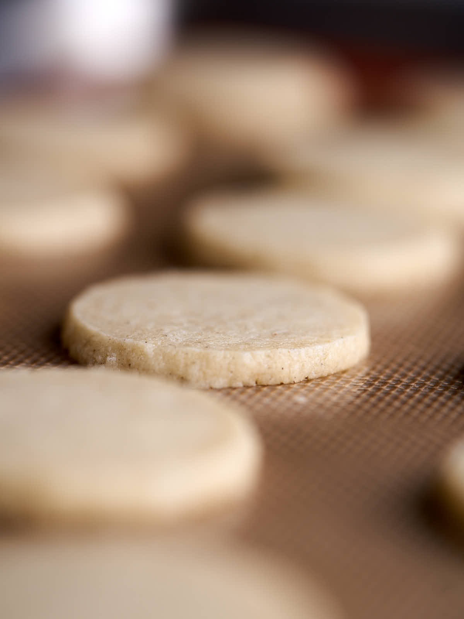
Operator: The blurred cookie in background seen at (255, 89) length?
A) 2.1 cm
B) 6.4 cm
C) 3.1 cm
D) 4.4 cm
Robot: B)
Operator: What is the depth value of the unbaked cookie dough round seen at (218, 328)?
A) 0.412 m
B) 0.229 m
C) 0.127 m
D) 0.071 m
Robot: B)
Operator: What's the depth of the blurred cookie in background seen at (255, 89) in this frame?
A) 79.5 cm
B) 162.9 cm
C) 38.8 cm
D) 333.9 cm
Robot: C)
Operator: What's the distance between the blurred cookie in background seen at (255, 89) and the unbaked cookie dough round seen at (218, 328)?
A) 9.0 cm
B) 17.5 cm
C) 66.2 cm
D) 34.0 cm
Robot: B)
